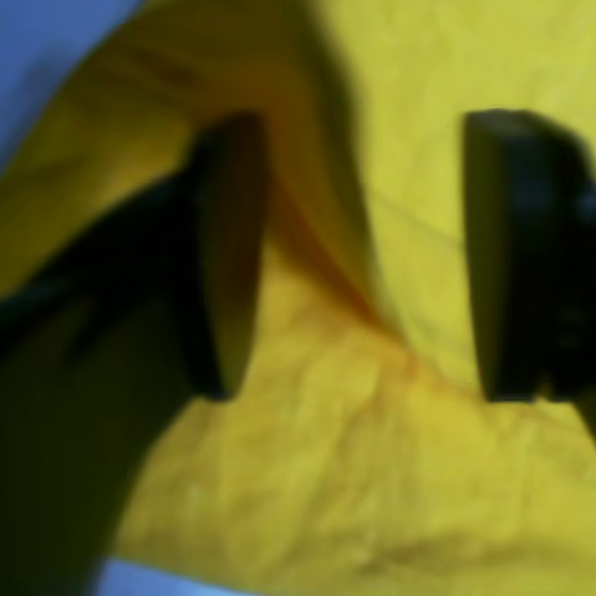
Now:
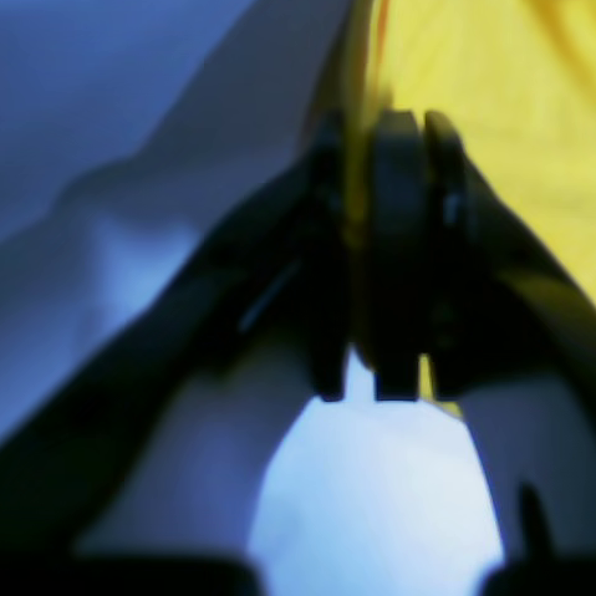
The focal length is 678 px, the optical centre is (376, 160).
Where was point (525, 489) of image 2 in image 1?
on the gripper
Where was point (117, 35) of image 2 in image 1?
out of view
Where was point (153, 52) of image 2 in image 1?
out of view
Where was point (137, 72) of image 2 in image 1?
out of view
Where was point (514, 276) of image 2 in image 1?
on the gripper
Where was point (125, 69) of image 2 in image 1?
out of view
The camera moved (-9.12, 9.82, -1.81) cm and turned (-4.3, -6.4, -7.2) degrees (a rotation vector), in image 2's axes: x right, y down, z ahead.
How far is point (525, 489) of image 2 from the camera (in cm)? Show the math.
Same point in image 1: it moves with the camera, so can't triangulate
Depth ≈ 7.7 cm
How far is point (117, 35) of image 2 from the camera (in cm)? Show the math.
Same point in image 1: out of view, so can't triangulate
Depth ≈ 12.7 cm
